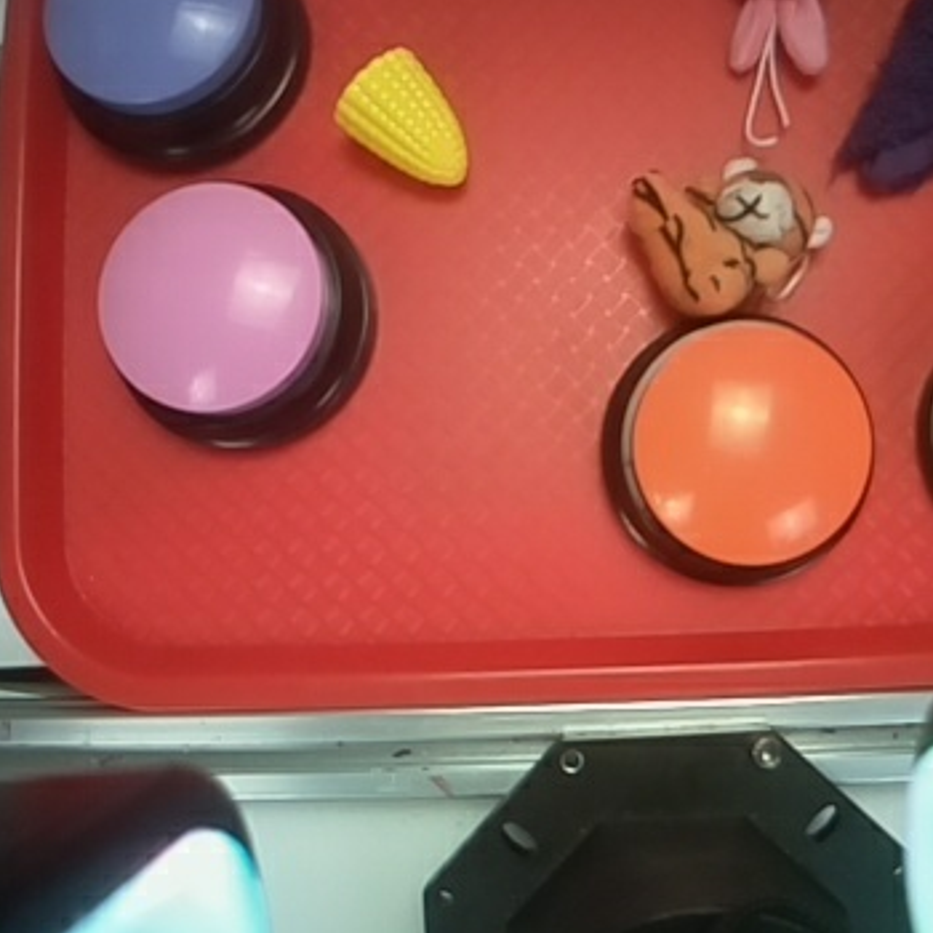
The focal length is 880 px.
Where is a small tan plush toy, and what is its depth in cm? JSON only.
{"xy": [721, 235], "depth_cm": 26.5}
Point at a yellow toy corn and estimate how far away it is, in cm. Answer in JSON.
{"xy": [401, 115], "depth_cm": 27.5}
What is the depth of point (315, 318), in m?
0.26
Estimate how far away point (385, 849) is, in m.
0.28
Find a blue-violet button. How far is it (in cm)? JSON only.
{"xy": [161, 3], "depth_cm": 25.6}
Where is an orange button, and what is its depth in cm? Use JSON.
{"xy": [745, 443], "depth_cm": 25.8}
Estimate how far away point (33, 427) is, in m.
0.28
